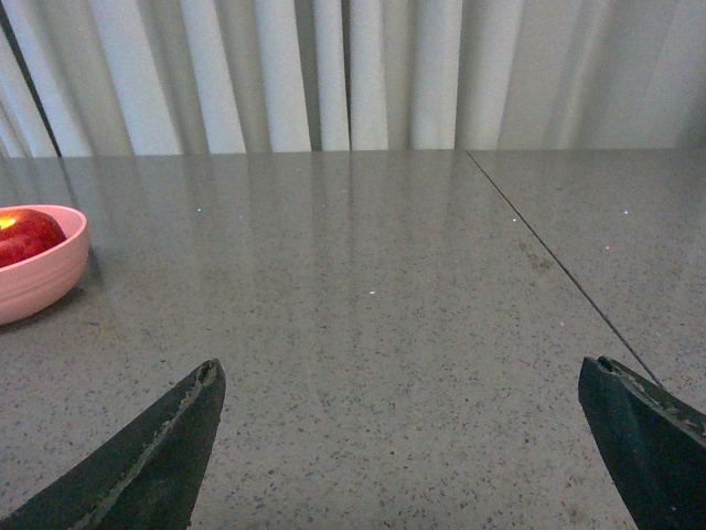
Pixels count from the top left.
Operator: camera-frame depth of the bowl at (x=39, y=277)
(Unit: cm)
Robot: 29.8
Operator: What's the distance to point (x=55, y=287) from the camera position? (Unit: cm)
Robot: 31.5
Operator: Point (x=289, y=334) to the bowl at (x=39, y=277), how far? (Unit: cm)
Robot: 17.5
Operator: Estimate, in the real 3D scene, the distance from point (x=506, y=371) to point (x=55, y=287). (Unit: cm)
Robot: 31.9
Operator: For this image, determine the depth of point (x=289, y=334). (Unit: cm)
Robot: 31.4
